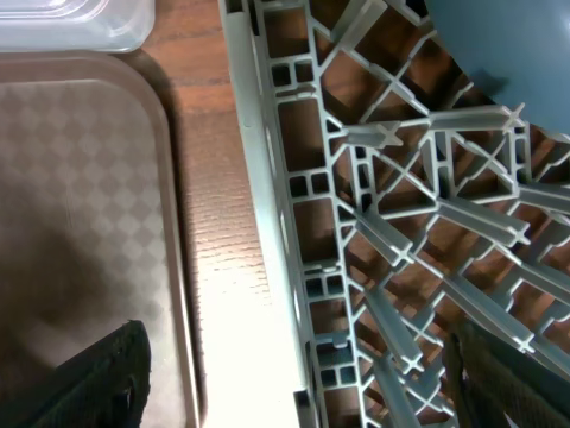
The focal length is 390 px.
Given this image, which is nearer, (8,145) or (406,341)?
(406,341)

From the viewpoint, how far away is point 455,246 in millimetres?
262

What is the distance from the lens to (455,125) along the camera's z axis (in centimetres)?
21.6

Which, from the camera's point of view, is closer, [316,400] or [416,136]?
[316,400]

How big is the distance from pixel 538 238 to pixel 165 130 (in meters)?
0.26

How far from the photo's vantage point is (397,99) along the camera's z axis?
0.768 ft

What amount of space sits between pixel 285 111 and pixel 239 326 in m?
0.15

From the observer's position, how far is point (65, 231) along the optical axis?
0.838ft

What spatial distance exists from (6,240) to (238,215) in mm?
154

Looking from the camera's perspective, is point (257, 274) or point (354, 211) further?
point (257, 274)

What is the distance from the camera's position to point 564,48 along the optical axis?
0.488ft

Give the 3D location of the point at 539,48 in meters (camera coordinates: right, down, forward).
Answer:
(0.102, -0.067, 0.152)

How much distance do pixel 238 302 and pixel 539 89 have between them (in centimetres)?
21.2

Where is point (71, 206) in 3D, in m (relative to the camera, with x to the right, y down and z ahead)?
(-0.139, -0.005, 0.252)

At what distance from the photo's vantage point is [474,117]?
207mm

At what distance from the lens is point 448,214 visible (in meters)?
0.23

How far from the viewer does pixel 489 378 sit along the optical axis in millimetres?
74
